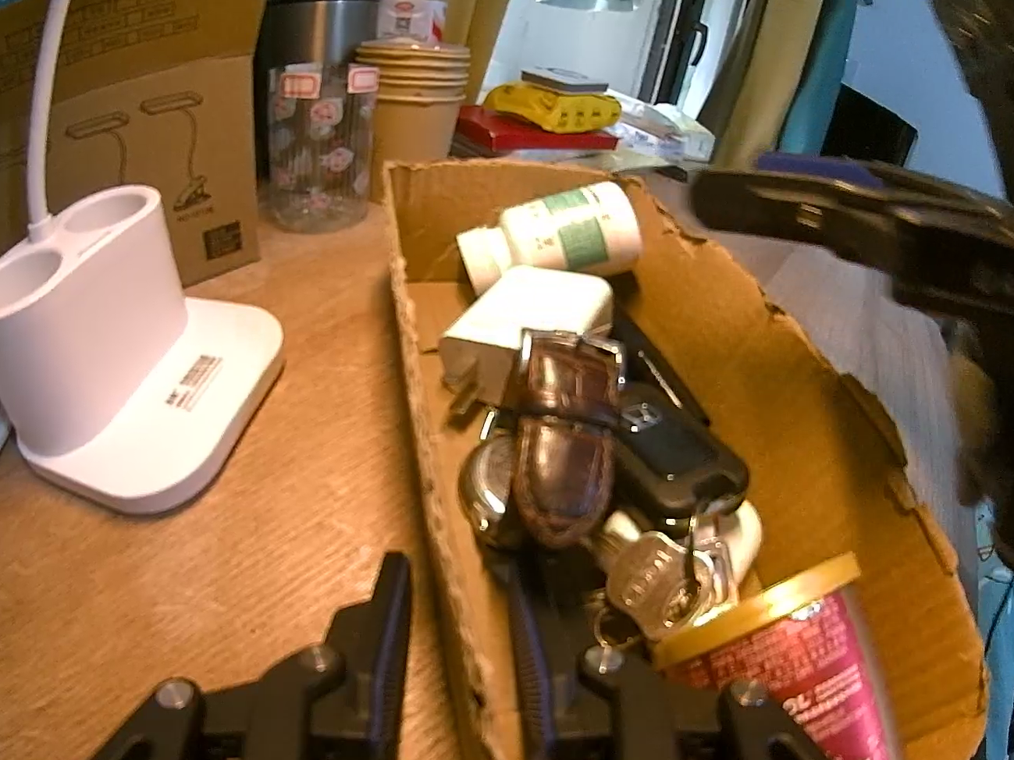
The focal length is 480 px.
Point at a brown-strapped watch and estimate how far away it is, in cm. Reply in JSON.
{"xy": [568, 380], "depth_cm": 9.8}
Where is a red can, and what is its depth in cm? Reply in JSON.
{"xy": [798, 637], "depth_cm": 7.1}
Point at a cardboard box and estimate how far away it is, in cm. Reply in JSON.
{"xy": [174, 98], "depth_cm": 14.3}
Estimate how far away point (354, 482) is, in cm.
15.5
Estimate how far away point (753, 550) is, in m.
0.12
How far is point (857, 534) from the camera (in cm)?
9.8
